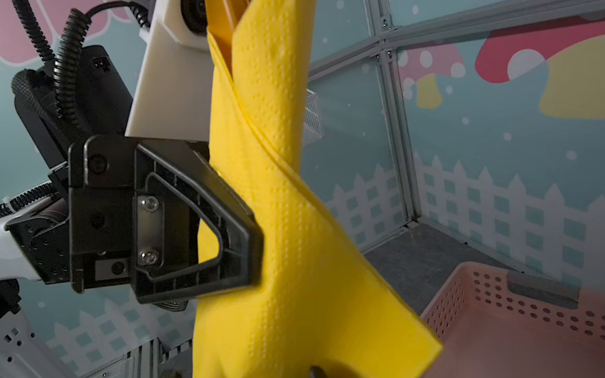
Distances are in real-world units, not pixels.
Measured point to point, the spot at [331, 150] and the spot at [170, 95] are 689 millimeters apart.
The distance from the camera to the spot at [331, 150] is 825 millimeters.
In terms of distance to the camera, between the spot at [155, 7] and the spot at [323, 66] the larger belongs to the spot at [323, 66].
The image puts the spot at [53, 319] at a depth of 641 millimeters.
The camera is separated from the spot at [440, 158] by 809 millimeters.
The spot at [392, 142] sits 882 millimeters from the camera.
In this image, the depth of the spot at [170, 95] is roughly 149 millimeters.
